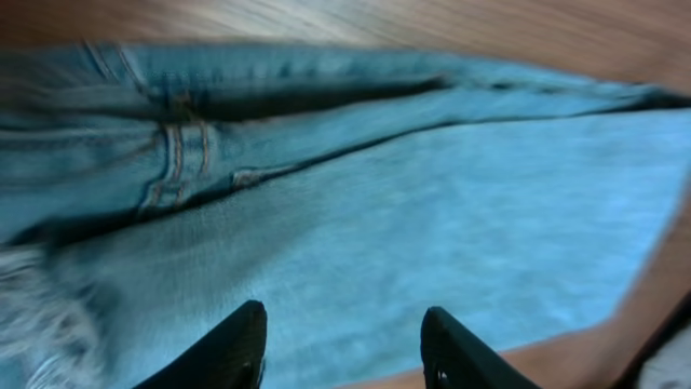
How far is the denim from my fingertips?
111 millimetres
